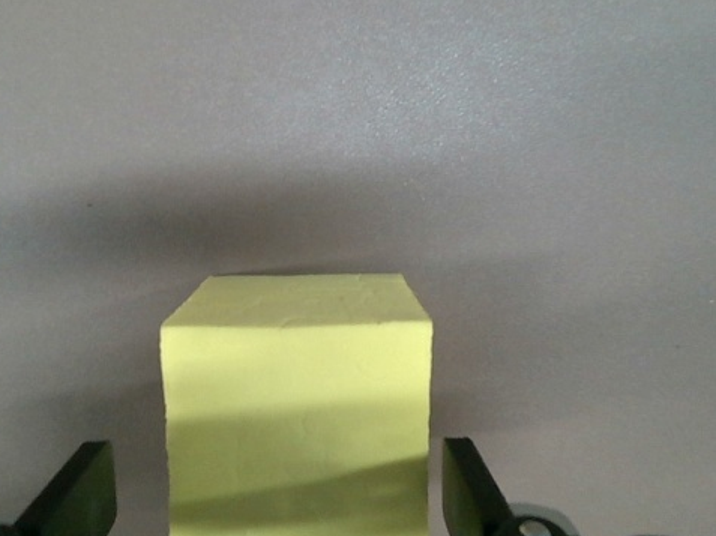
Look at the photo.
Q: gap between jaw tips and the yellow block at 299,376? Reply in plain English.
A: The straight-line distance between the gripper tips and the yellow block at 299,376 is 0.041 meters.
